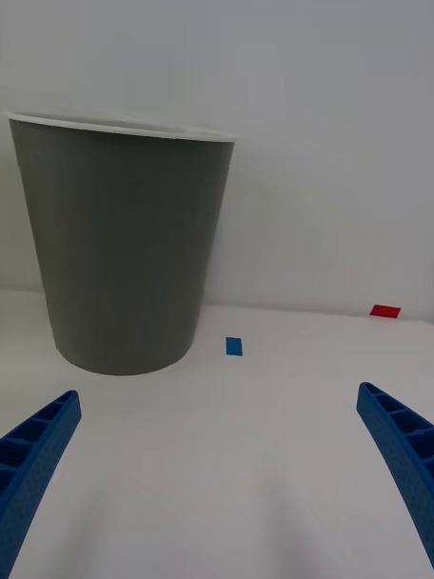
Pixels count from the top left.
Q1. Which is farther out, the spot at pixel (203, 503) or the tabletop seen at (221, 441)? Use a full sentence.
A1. Seen from the camera, of the spot at pixel (203, 503) and the tabletop seen at (221, 441) the further one is the tabletop seen at (221, 441).

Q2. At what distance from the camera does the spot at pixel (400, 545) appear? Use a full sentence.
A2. The distance from the camera to the spot at pixel (400, 545) is 9.8 inches.

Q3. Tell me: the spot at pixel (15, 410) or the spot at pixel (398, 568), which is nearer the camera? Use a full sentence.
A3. From the camera's viewpoint, the closer of the spot at pixel (15, 410) and the spot at pixel (398, 568) is the spot at pixel (398, 568).

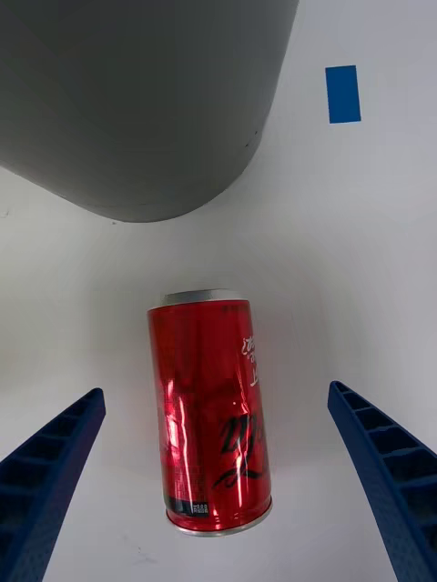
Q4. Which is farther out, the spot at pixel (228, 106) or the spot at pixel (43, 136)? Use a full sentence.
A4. Seen from the camera, of the spot at pixel (228, 106) and the spot at pixel (43, 136) the further one is the spot at pixel (228, 106).

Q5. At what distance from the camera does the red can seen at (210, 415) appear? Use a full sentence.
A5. The distance from the camera to the red can seen at (210, 415) is 6.1 inches.

